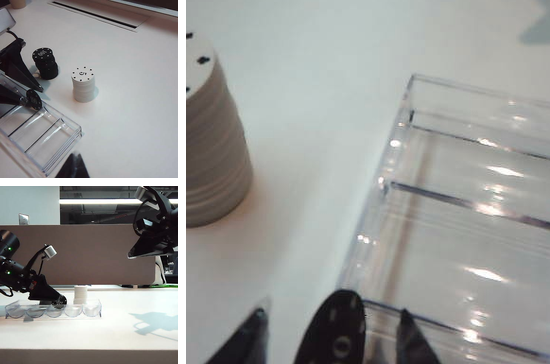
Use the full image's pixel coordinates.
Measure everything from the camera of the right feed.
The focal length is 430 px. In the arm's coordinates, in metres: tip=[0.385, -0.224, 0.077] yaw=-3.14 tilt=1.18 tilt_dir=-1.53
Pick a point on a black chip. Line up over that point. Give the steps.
Black chip: pixel (333, 346)
Where the gripper would land: (333, 332)
Gap right in the picture ≈ 0.000 m
Gap up in the picture ≈ -0.003 m
Picture right, in the arm's axes = (cos(yaw), sin(yaw)) = (cos(-3.14), sin(-3.14)) = (-1.000, -0.002)
Picture up, in the arm's axes = (-sin(yaw), cos(yaw)) = (0.002, -1.000)
Move = gap right * picture right + gap up * picture up = 0.000 * (-1.000, -0.002) + (-0.003) * (0.002, -1.000) = (0.000, 0.003) m
New position = tip + move = (0.385, -0.224) + (0.000, 0.003) = (0.385, -0.221) m
Length of the move = sqrt(0.000^2 + 0.003^2) = 0.003 m
Lined up to begin with (within 0.02 m)? 0.003 < 0.02, so yes
